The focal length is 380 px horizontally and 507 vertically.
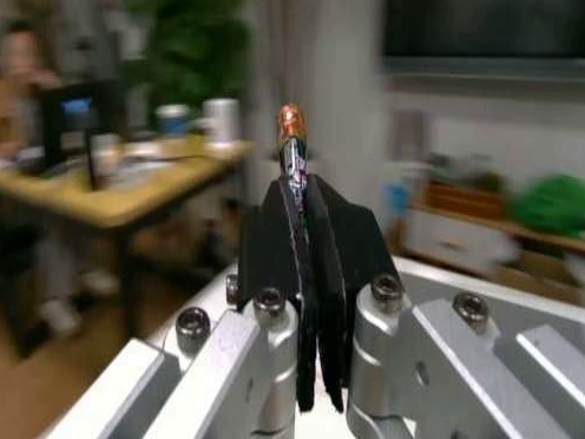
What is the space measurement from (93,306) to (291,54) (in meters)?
1.661

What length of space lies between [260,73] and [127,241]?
6.078ft

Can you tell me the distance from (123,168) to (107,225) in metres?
0.241

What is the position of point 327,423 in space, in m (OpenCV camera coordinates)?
(0.043, 0.198, 0.511)

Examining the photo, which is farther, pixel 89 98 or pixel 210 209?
pixel 210 209

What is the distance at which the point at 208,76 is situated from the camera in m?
2.464

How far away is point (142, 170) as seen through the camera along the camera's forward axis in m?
1.298

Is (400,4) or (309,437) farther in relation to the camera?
(400,4)

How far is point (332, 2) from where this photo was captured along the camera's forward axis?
237.8 centimetres

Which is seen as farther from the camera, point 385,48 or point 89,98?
point 385,48

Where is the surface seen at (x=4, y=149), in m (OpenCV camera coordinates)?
(-1.272, -0.231, 1.549)

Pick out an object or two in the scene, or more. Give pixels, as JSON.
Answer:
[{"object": "thin wrapper", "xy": [291, 166]}]

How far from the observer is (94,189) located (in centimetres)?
123.3

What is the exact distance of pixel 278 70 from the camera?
2.480m

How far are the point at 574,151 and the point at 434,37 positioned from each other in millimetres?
795

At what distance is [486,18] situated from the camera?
1.909 m

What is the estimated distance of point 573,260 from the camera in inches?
67.54

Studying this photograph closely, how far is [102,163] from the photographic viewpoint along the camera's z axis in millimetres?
1300
